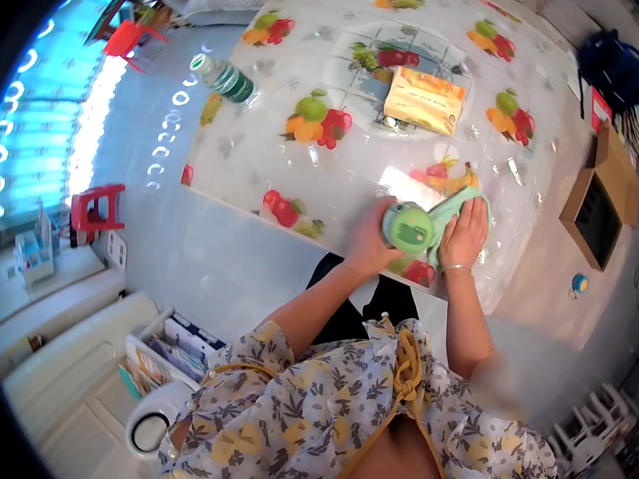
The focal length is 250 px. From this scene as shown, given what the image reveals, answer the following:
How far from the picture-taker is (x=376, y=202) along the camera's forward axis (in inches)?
17.63

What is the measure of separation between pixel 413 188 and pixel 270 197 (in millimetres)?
282

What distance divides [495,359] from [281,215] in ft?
1.55

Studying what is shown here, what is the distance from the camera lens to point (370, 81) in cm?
40.4

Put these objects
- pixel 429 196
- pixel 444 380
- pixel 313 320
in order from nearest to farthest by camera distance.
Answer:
pixel 444 380, pixel 313 320, pixel 429 196

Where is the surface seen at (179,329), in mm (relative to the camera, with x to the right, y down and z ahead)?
(-1047, 639, 1493)

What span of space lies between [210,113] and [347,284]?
1.590 feet

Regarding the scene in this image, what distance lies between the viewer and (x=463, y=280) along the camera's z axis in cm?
36.9

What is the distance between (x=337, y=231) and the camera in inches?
18.68

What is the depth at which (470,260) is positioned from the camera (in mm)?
388

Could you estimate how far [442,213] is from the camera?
416mm

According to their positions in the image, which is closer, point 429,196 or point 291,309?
point 291,309

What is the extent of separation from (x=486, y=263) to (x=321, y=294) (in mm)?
358

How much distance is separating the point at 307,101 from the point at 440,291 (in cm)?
47.4

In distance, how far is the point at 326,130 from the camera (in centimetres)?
44.1

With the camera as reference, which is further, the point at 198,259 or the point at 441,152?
the point at 198,259

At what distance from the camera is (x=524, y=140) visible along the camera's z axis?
35.5 centimetres

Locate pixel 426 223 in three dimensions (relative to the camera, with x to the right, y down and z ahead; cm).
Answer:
(13.7, -2.1, 29.3)

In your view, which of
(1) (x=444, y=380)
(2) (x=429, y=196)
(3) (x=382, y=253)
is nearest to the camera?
(1) (x=444, y=380)

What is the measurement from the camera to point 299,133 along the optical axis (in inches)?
17.74

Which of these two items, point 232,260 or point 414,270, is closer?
point 414,270

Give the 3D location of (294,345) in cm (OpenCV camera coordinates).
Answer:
(-3.8, 14.8, 32.2)

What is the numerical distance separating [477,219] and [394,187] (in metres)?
0.17
